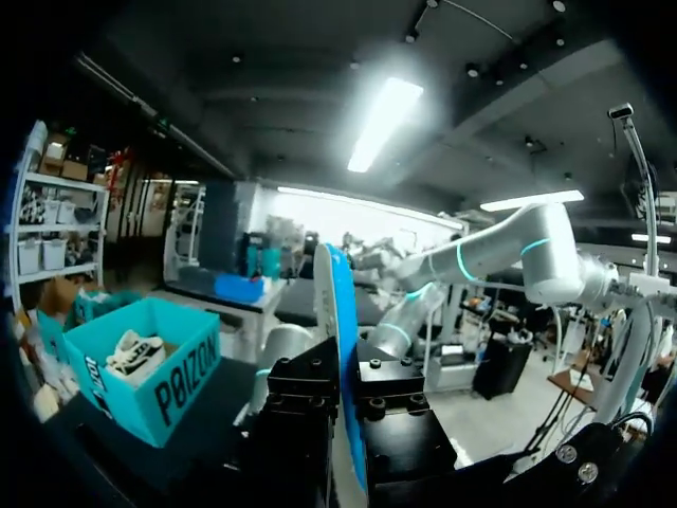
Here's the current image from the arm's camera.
Q: Distance of the spot at (389,189) from the lens?
A: around 4.69 metres
Q: Distance of the spot at (297,206) from the lens?
A: around 4.92 metres
Q: Distance of the spot at (337,181) from the lens?
A: around 4.79 metres
Q: Distance of the spot at (482,170) from the lens?
A: around 2.79 metres
Q: Distance of the spot at (193,356) from the lens?
A: around 0.39 metres
Q: Distance of the spot at (363,328) from the lens?
A: around 1.23 metres
